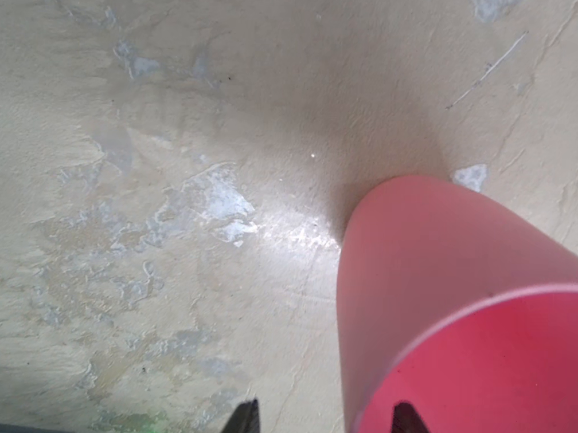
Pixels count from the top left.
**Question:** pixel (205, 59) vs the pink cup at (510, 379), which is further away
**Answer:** The more distant is pixel (205, 59).

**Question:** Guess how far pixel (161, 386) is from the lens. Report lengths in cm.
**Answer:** I'd estimate 21 cm.

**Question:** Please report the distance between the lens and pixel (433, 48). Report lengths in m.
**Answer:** Around 0.15 m.

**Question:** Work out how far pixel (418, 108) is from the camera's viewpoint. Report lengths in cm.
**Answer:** Close to 16 cm.

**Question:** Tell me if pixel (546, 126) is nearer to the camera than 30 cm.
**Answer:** yes

